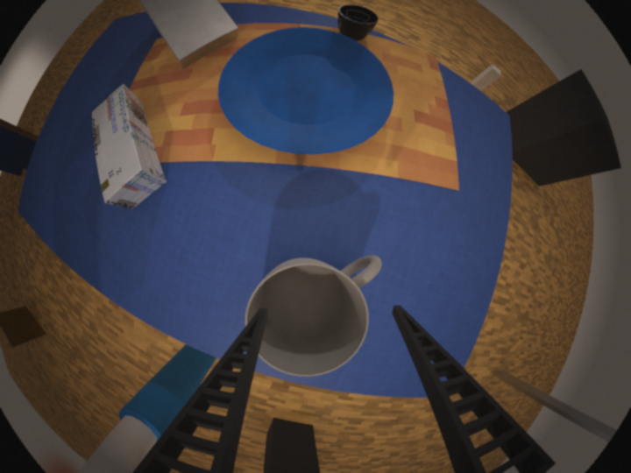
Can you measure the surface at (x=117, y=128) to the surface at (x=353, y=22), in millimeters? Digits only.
321
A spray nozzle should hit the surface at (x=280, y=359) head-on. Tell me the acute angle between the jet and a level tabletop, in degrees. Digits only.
0
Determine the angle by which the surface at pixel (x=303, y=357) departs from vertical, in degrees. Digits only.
1
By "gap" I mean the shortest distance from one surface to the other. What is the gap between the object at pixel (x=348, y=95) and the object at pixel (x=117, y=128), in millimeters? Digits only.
96
